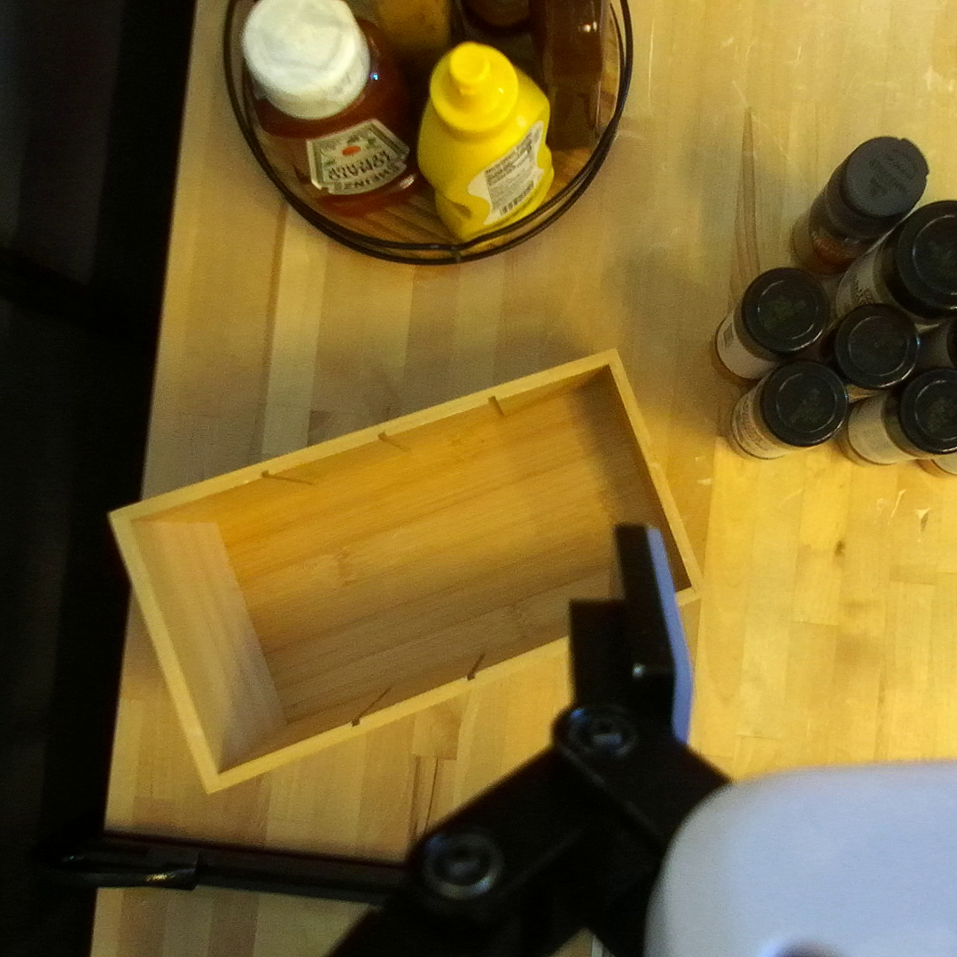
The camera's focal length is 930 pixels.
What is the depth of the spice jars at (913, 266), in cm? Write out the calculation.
True span: about 4.9 cm
Opposite edges: (887, 236), (953, 312)
Span in the image = sqrt((953 - 887)^2 + (312 - 236)^2) = 101 px
Depth = focal length * true span / span in the image = 930 * 4.9 / 101 = 45.1 cm
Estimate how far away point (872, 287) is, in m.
0.47
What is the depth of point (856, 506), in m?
0.57
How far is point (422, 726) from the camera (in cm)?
57.6
